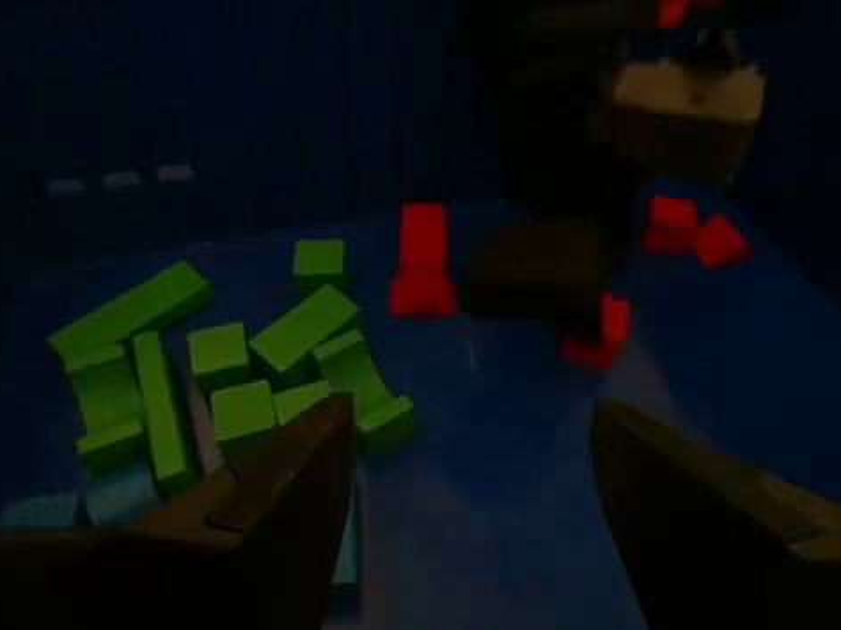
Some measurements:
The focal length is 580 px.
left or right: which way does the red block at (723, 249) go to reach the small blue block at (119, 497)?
Left
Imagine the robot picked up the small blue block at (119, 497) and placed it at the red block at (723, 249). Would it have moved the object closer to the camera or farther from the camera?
Farther
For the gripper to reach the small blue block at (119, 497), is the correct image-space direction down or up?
Down
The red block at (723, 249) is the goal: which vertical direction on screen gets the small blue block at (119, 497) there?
Up
